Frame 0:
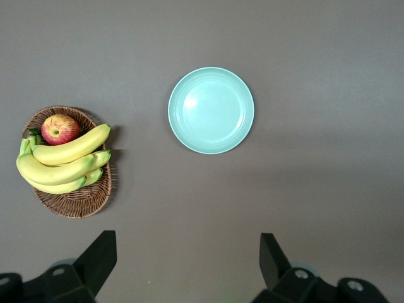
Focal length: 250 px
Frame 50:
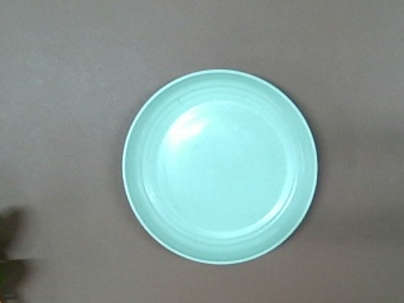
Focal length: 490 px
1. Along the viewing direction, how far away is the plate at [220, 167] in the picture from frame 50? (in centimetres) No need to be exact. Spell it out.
Fifty-two centimetres.
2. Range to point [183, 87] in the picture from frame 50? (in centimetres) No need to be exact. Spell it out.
Fifty centimetres.
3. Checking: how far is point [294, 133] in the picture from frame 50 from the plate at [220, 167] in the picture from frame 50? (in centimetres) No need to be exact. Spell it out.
Eight centimetres.
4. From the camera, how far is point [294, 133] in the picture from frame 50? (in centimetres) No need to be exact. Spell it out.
Fifty centimetres.
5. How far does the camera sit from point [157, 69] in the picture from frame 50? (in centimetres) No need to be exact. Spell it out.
Fifty-two centimetres.
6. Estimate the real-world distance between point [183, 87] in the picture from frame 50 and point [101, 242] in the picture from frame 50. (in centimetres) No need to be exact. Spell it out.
Nineteen centimetres.
